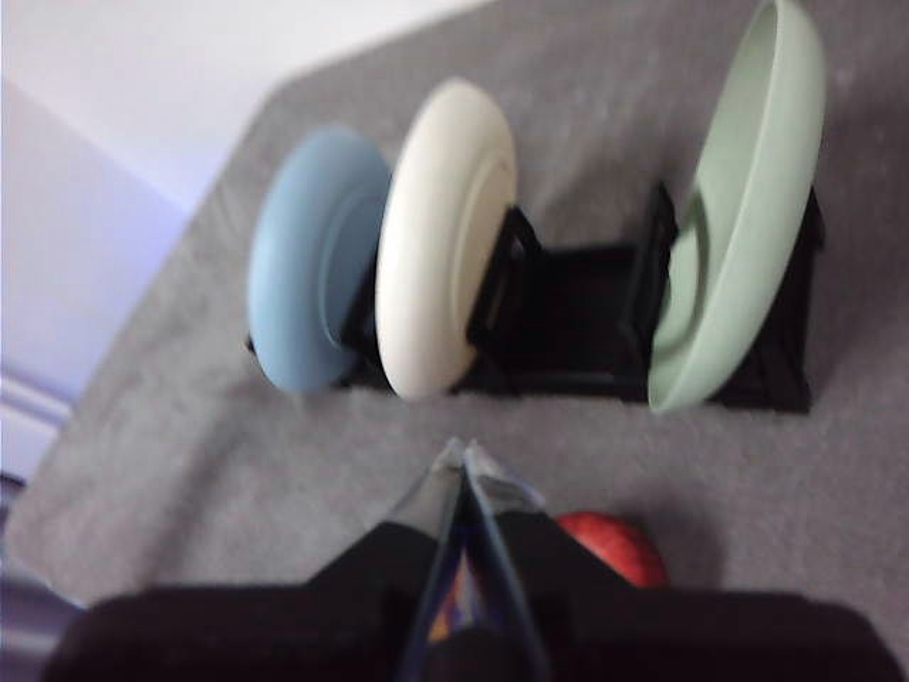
**Question:** Within 5cm, is the end effector aimed at the blue plate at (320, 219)?
**Answer:** No

**Question:** how far forward must the claw go to be level with the blue plate
Round it.
**Answer:** 31cm

